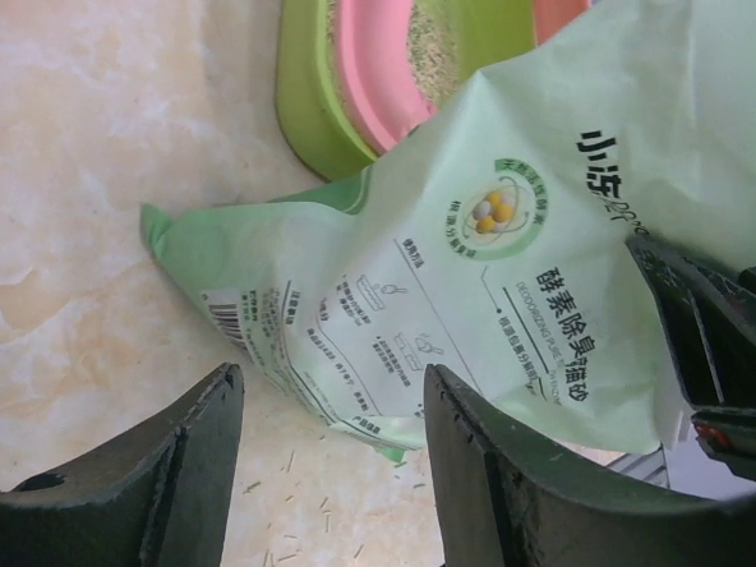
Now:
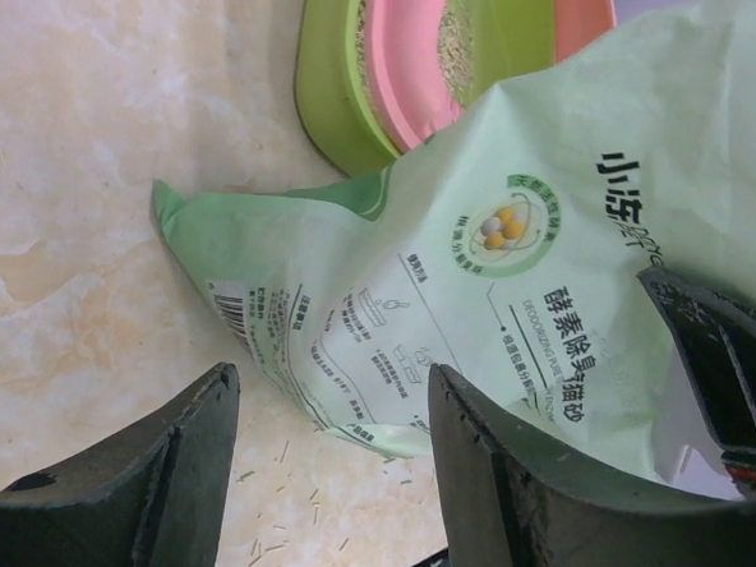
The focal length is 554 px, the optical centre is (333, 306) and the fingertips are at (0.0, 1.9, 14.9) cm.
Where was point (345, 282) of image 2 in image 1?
[335, 275]
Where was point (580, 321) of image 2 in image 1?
[572, 299]
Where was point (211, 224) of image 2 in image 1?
[199, 238]
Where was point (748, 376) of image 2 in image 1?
[710, 337]
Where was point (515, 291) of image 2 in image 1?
[508, 273]
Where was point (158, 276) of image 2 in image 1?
[152, 296]
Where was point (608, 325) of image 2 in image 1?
[601, 302]
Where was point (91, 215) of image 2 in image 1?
[82, 241]
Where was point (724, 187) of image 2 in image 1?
[694, 156]
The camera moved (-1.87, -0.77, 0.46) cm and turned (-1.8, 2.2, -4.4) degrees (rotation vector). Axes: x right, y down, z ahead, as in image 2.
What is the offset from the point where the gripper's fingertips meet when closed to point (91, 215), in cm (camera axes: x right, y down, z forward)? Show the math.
In image 1: (82, 241)
Lens distortion: small
With the camera's turn undone = (82, 241) rotated by (1.8, -2.2, 4.4) degrees = (61, 202)
Disparity in x = 61 − 91 = -30 px
Pixels from centre = 61 − 333 = -272 px
Depth = (focal length × move right − pixels from centre × move ahead) ÷ disparity = (554 × (-1.87) − (-272) × 0.46) ÷ (-30) = (-1035.98 − (-125.12)) ÷ (-30) = -910.86 ÷ (-30) = 30.4 cm
Right of the camera ≈ -13.5 cm
Down from the camera ≈ -5.1 cm
Offset = (right, down, depth) − fingertips = (-13.5, -5.1, 30.4) − (0.0, 1.9, 14.9) = (-13.5, -7.0, 15.5) cm
Between the fingers? no
